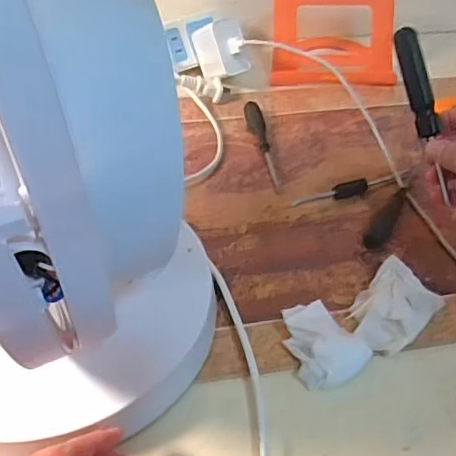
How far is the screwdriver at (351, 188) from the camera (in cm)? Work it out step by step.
Edge pixels: (291, 204), (412, 174)
True size across the view ~ 11.3 cm
Apparent size = sqrt((412 - 291)**2 + (204 - 174)**2) = 125 px
Focal length ~ 550 px
Distance = focal length * true size / apparent size = 550 * 11.3 / 125 = 49.7 cm
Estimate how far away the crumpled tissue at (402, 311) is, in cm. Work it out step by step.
Edge pixels: (418, 278), (364, 341)
True size across the view ~ 6.1 cm
Apparent size = sqrt((418 - 364)**2 + (341 - 278)**2) = 83 px
Distance = focal length * true size / apparent size = 550 * 6.1 / 83 = 40.4 cm
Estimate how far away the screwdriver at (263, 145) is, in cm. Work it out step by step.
Edge pixels: (248, 100), (279, 192)
True size across the view ~ 9.3 cm
Apparent size = sqrt((279 - 248)**2 + (192 - 100)**2) = 97 px
Distance = focal length * true size / apparent size = 550 * 9.3 / 97 = 52.7 cm
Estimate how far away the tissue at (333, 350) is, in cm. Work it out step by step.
Edge pixels: (308, 303), (344, 383)
True size across the view ~ 6.1 cm
Apparent size = sqrt((344 - 308)**2 + (383 - 303)**2) = 88 px
Distance = focal length * true size / apparent size = 550 * 6.1 / 88 = 38.1 cm
